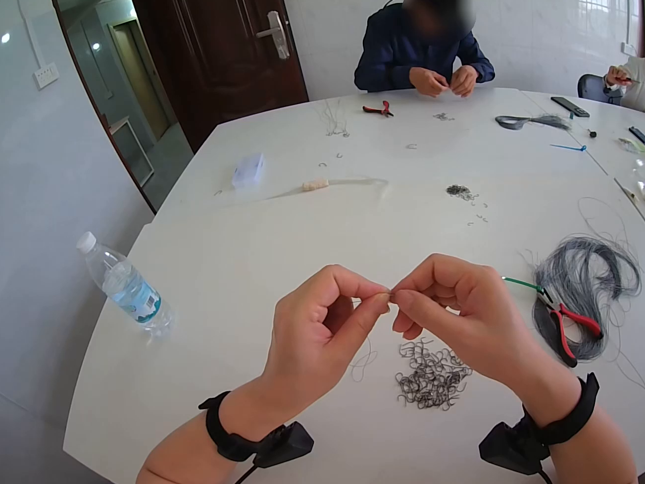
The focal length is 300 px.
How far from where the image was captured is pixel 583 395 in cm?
14.2

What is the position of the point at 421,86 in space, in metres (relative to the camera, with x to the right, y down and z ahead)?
(0.292, -0.475, 0.795)

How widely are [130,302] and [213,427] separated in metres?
0.250

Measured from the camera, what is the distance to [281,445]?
235mm

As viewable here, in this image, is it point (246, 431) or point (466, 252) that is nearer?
point (246, 431)

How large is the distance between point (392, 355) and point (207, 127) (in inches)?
68.96

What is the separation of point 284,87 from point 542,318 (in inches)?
65.30

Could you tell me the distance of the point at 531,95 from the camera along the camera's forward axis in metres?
0.816

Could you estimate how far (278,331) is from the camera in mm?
208

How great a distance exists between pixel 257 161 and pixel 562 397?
76.4 centimetres

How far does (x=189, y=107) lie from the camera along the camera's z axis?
1.594m

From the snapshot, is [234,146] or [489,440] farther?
[234,146]

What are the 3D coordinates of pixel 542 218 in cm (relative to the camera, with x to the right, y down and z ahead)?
(38.5, -4.7, 43.3)

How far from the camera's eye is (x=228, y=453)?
0.704 feet

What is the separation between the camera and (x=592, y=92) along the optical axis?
103.7cm

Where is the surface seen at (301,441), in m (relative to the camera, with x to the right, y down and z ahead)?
(-0.022, 0.188, 0.243)

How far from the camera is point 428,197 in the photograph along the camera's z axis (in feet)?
1.715

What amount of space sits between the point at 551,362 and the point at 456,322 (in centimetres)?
8.5

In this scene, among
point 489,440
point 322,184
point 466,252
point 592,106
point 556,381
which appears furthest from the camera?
point 592,106

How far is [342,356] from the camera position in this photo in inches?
8.14

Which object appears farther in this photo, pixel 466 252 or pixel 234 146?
pixel 234 146

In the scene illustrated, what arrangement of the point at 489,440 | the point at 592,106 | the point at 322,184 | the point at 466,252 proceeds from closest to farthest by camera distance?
the point at 489,440, the point at 466,252, the point at 322,184, the point at 592,106

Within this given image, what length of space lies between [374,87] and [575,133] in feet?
2.225
